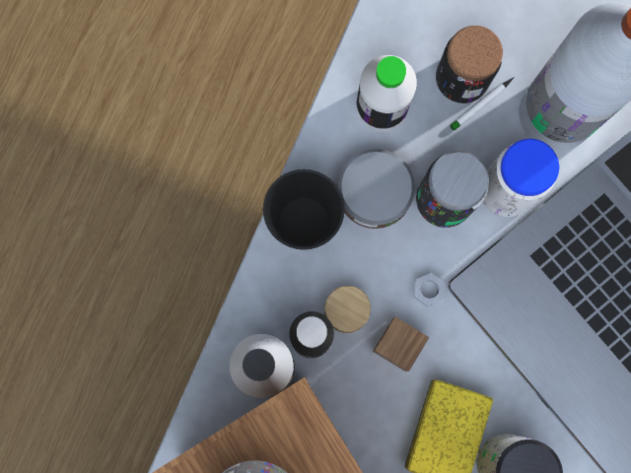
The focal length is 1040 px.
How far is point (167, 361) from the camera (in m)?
1.848
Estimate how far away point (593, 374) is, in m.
1.134
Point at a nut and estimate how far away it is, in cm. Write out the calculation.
Position in the image: (438, 284)
Opposite edges: (413, 296), (444, 283)
Apparent size = sqrt((444 - 413)**2 + (296 - 283)**2) = 34 px
Actual size ~ 3.7 cm
Depth = focal length * actual size / apparent size = 1040 * 3.7 / 34 = 113.2 cm
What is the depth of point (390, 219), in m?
1.135
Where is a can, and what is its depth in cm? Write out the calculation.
Position in the image: (376, 188)
Opposite edges: (367, 150), (387, 226)
Apparent size = sqrt((387 - 367)**2 + (226 - 150)**2) = 79 px
Actual size ~ 8.7 cm
Depth = focal length * actual size / apparent size = 1040 * 8.7 / 79 = 114.5 cm
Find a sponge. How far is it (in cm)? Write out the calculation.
Position in the image: (449, 430)
Opposite edges: (417, 423), (479, 442)
Apparent size = sqrt((479 - 417)**2 + (442 - 423)**2) = 65 px
Actual size ~ 6.8 cm
Depth = focal length * actual size / apparent size = 1040 * 6.8 / 65 = 108.8 cm
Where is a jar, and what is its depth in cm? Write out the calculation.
Position in the image: (453, 188)
Opposite edges: (430, 167), (473, 210)
Apparent size = sqrt((473 - 430)**2 + (210 - 167)**2) = 61 px
Actual size ~ 6.2 cm
Depth = focal length * actual size / apparent size = 1040 * 6.2 / 61 = 105.7 cm
